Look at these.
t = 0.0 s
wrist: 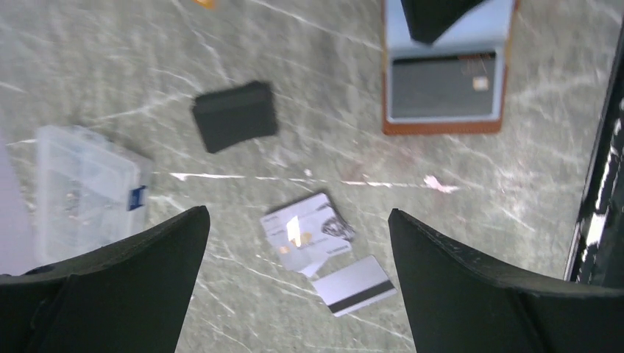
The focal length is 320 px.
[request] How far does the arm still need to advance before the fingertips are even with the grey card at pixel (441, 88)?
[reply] 6.2 inches
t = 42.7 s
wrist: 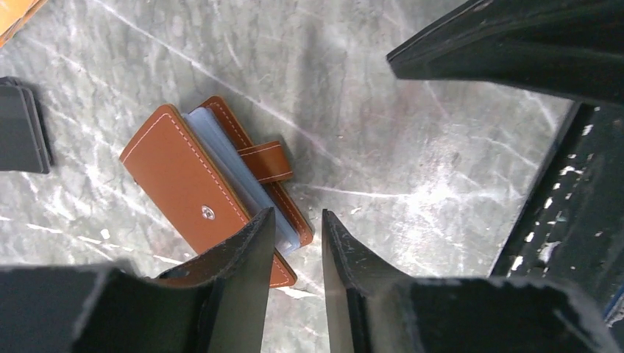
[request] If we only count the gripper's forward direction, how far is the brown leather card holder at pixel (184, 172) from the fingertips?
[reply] 0.7 inches
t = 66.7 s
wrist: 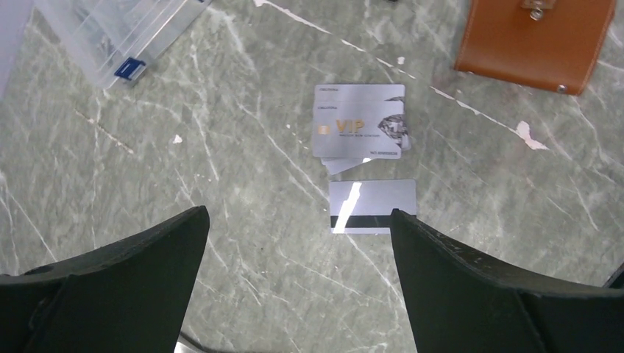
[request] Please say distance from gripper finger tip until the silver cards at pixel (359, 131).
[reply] 7.0 inches
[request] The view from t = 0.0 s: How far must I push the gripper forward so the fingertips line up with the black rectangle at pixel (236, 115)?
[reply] 7.3 inches
